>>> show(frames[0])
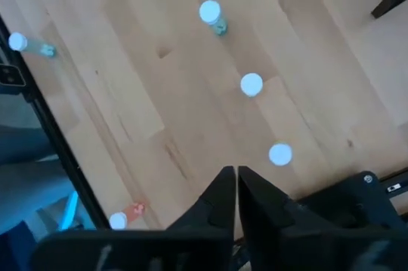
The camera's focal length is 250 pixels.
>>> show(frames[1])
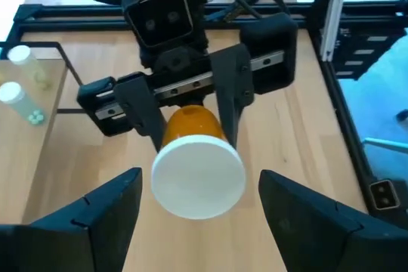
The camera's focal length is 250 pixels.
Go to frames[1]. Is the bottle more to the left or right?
left
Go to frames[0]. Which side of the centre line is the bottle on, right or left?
left
